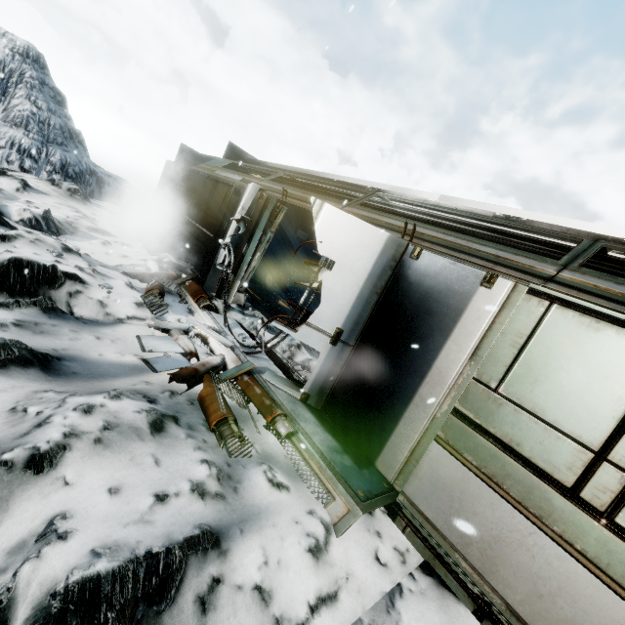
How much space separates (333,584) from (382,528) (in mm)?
897

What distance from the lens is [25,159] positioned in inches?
476

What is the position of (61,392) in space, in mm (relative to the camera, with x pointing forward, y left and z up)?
(2969, 2389, -756)

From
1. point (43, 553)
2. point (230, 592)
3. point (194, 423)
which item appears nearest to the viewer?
point (43, 553)

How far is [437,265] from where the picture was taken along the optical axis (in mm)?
3895

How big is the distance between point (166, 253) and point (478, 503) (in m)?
8.88

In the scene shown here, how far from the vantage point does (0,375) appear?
285cm

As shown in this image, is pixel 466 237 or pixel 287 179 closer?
pixel 466 237

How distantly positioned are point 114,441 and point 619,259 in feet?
18.9

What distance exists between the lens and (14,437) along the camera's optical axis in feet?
7.34

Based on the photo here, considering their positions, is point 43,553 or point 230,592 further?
point 230,592

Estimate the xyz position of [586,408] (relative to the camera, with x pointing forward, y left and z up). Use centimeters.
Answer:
(257, -225, -79)

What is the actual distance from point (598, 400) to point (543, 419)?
42 cm

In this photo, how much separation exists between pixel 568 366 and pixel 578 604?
5.87ft

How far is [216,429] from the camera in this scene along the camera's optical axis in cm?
333

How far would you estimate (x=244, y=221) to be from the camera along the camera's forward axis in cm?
693

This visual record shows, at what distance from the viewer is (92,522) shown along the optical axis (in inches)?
76.2

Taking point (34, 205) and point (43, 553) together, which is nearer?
point (43, 553)

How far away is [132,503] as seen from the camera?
216 cm

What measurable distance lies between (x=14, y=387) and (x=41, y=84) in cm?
1737

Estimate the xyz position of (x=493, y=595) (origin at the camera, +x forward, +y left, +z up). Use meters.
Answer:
(2.74, -1.59, -2.48)

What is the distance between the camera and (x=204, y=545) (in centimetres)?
221

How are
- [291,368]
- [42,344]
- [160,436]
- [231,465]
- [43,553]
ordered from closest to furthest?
[43,553], [160,436], [231,465], [42,344], [291,368]
